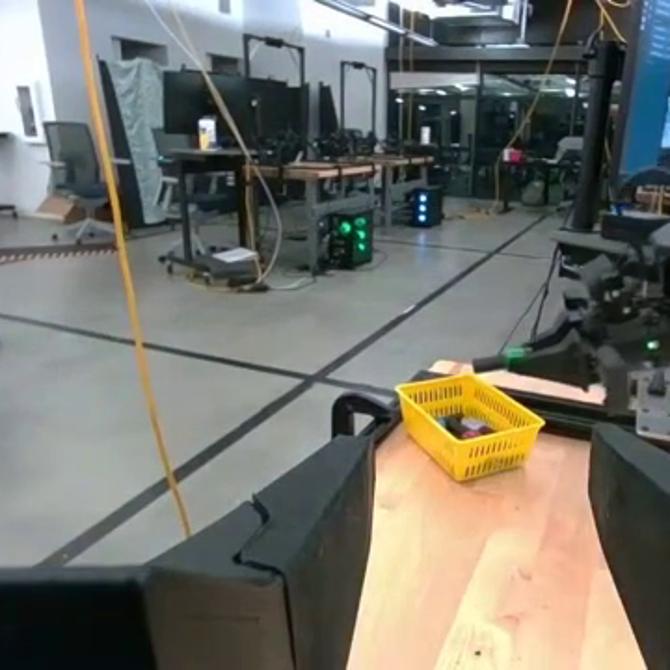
width of the yellow bin: 169 millimeters
